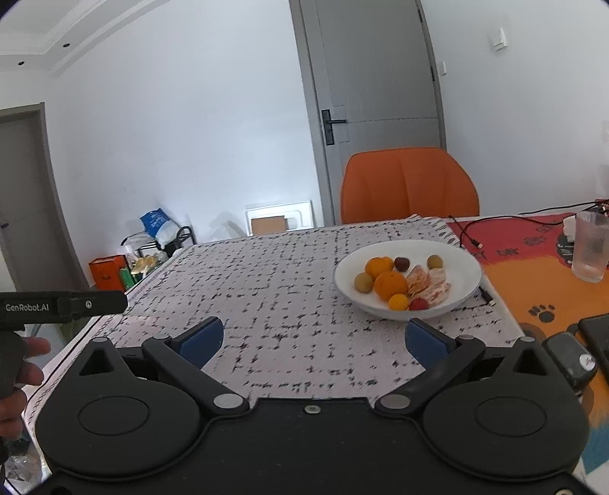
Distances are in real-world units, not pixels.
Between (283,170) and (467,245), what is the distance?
155.9 centimetres

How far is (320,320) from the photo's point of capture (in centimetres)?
36.4

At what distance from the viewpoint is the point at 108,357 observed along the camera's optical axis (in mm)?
64

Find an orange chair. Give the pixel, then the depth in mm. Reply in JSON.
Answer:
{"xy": [409, 185], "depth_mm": 925}

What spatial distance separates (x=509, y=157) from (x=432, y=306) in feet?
3.430

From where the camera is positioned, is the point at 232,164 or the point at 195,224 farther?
the point at 195,224

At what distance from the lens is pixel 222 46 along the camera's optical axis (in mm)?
1544

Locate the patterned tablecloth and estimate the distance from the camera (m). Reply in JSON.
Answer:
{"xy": [289, 282], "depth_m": 0.471}

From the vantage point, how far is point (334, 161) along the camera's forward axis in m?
1.812

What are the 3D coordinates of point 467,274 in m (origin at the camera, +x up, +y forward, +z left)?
(-0.032, 0.354, -0.215)

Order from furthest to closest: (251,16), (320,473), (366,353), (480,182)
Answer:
(251,16) → (480,182) → (366,353) → (320,473)

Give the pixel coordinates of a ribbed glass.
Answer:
(590, 246)

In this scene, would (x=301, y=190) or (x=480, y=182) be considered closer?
(x=480, y=182)

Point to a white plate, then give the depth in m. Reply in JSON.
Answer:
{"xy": [463, 267], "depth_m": 0.373}

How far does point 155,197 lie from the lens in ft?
6.636

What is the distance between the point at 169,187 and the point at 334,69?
1488 mm

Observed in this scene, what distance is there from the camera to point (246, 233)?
205.5 centimetres

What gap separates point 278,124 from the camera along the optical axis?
69.02 inches

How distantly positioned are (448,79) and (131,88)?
7.657ft

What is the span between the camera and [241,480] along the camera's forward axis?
0.113 ft

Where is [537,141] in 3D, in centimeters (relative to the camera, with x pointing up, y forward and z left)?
(39.7, 73.5, -81.5)
